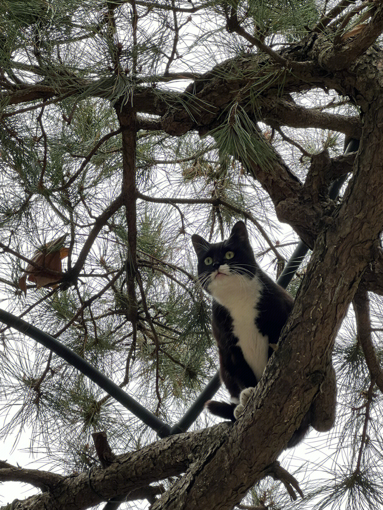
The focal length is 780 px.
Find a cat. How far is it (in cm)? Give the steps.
Location: (242, 318)
Opposite edges: (232, 227), (287, 446)
Apparent size = √((287 - 232)² + (446 - 227)²) = 226 px
Real size ≈ 38.3 cm
Depth = focal length · real size / apparent size = 780 · 38.3 / 226 = 132.2 cm
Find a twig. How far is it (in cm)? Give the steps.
Location: (154, 335)
Opposite edges: (138, 270), (157, 410)
Apparent size = √((157 - 138)² + (410 - 270)²) = 141 px
Real size ≈ 25.0 cm
Depth = focal length · real size / apparent size = 780 · 25.0 / 141 = 138.3 cm
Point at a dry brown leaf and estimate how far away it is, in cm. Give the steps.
Location: (47, 262)
Opposite edges: (24, 293), (65, 235)
Apparent size = √((65 - 24)² + (293 - 235)²) = 71 px
Real size ≈ 12.3 cm
Depth = focal length · real size / apparent size = 780 · 12.3 / 71 = 135.1 cm
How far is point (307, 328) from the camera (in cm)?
108.5
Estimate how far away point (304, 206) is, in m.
1.182
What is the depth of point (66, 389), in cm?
144.6
